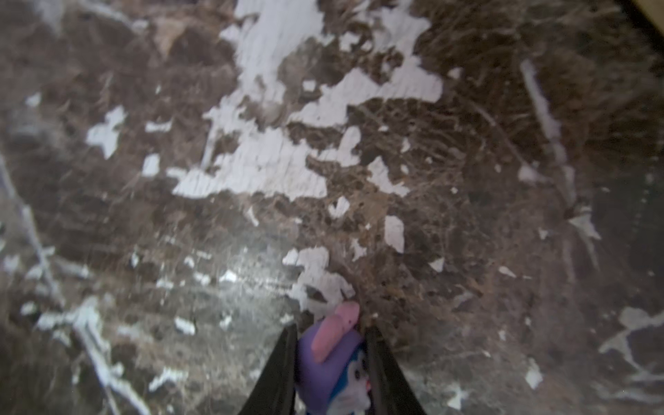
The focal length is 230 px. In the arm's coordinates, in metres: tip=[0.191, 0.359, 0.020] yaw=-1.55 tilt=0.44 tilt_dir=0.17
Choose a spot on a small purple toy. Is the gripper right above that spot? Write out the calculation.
Small purple toy: at (333, 386)
Where the gripper would land: (331, 340)
Gap right in the picture ≈ 0.002 m
Gap up in the picture ≈ -0.007 m
Picture right, in the arm's axes = (cos(yaw), sin(yaw)) = (cos(-1.55), sin(-1.55)) = (0.021, -1.000)
Picture up, in the arm's axes = (-sin(yaw), cos(yaw)) = (1.000, 0.021)
Move = gap right × picture right + gap up × picture up = 0.002 × (0.021, -1.000) + (-0.007) × (1.000, 0.021) = (-0.007, -0.002) m
New position = tip + move = (0.191, 0.359) + (-0.007, -0.002) = (0.184, 0.357) m
Distance to move = √((-0.007)² + (-0.002)²) = 0.007 m
Lined up (within 0.02 m)? 0.007 < 0.02, so yes
